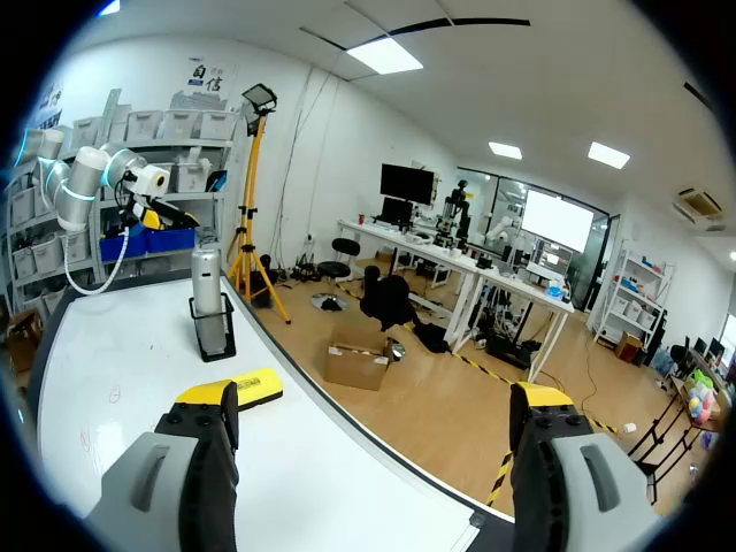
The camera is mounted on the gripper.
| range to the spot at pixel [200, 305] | 0.321 m |
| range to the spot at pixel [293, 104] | 2.132 m |
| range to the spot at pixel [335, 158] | 2.872 m |
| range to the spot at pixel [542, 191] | 4.107 m |
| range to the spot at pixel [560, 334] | 2.598 m |
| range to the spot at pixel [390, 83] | 2.431 m |
